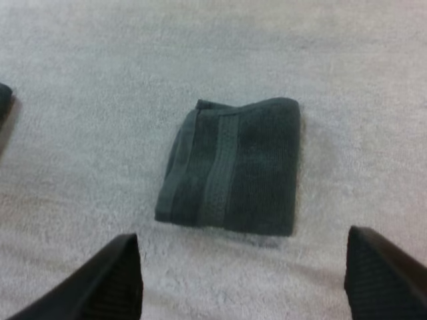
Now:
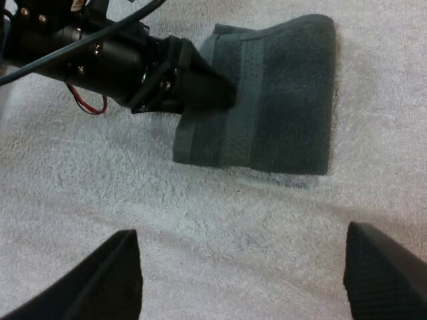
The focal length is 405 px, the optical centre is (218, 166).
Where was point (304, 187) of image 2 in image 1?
[276, 248]
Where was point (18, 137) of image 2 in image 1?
[8, 195]
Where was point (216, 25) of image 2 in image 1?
[199, 100]
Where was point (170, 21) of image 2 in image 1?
[158, 95]
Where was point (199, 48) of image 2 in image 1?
[183, 120]
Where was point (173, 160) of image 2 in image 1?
[155, 219]
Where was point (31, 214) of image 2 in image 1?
[16, 270]
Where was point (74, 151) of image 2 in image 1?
[62, 209]
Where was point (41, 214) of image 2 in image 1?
[25, 270]
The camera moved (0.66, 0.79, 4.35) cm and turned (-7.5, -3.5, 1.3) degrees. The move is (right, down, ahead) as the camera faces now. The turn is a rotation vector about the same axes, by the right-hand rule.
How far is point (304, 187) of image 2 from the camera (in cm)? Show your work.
In image 1: (276, 248)
Lens distortion: small
With the camera's turn undone = (276, 248) rotated by (7.5, 3.5, -1.3) degrees = (302, 193)
Shift in y = 193 - 187 = 6 px, too small to triangulate
Depth by eye ≈ 37.4 cm
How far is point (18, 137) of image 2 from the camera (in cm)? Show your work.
In image 1: (8, 195)
Lens distortion: small
With the camera's turn undone = (8, 195) rotated by (7.5, 3.5, -1.3) degrees = (39, 146)
Shift in x = 39 - 18 = 21 px
Pixels from centre = 39 - 218 = -179 px
Depth = (focal length * move right - pixels from centre * move ahead) / shift = (405 * 0.66 - (-179) * 4.35) / 21 = (267.3 - (-778.65)) / 21 = 1045.95 / 21 = 49.8 cm
